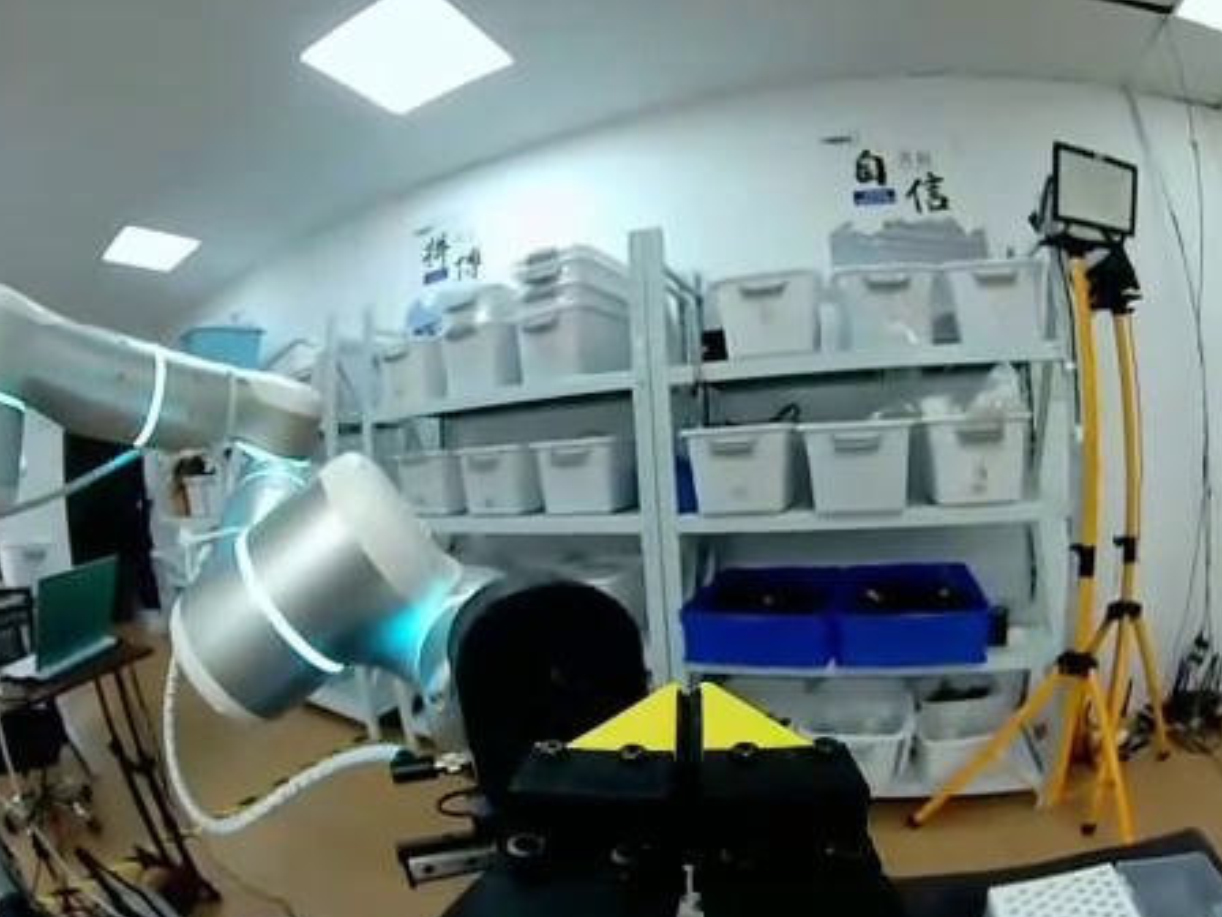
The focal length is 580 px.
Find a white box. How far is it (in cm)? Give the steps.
Location: (587, 473)
Edges: (582, 440), (582, 511)
Apparent size = 511 − 440 = 71 px
Real size ≈ 22.0 cm
Distance from the camera = focal length × real size ÷ apparent size = 580 × 22.0 ÷ 71 = 179.7 cm
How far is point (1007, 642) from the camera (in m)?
1.430
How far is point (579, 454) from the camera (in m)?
1.719
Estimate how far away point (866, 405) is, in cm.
186.6
